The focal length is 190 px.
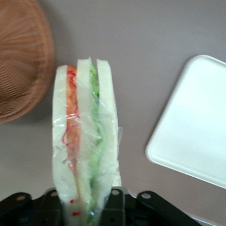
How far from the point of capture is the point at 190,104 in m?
0.411

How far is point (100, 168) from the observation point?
0.361 feet

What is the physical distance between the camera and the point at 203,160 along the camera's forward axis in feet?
1.464

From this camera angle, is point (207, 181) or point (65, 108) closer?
point (65, 108)

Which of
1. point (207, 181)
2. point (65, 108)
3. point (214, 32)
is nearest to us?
point (65, 108)

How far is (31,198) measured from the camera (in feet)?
0.361

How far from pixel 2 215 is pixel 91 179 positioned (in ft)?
0.155

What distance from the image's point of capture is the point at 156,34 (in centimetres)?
38.0

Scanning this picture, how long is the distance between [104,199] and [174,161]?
0.388 metres

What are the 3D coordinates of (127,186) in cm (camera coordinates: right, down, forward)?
(3.7, 19.1, 48.0)

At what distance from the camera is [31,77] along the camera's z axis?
15.51 inches

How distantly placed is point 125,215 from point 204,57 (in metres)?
0.379

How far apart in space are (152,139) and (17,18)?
0.380m

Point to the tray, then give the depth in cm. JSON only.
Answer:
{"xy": [214, 127], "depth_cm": 42.3}

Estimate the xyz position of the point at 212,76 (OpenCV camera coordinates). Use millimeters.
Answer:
(210, -77, 393)

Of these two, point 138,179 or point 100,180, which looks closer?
point 100,180

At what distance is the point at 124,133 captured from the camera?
44.1 centimetres

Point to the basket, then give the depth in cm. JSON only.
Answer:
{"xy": [0, 55], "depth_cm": 39.2}

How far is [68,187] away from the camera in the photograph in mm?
104
